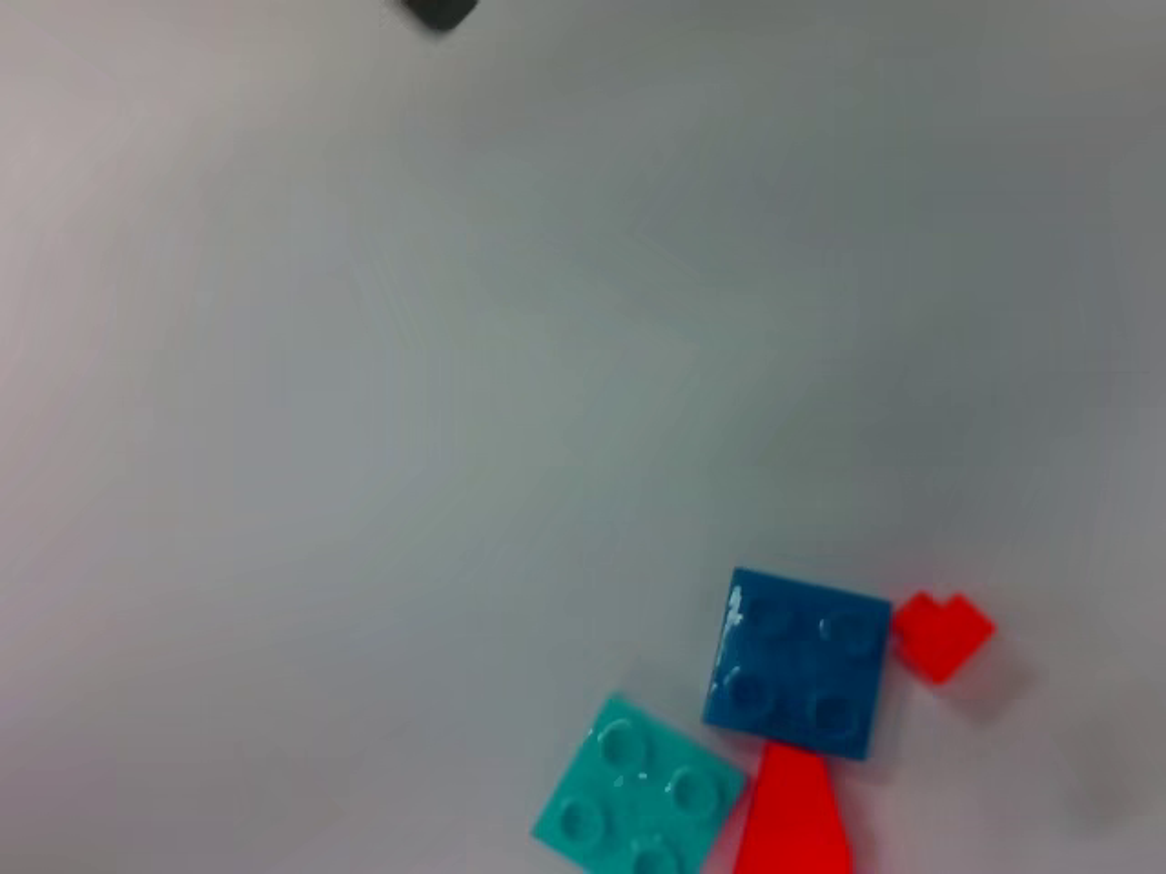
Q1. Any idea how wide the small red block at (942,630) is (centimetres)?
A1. I'd say 1.7 centimetres.

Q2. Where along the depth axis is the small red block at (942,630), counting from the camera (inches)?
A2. About 8.3 inches.

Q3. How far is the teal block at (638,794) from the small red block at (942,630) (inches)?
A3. About 2.6 inches.

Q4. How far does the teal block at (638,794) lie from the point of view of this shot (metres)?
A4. Around 0.209 metres.

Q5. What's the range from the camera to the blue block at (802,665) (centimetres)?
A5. 20.9 centimetres or so.

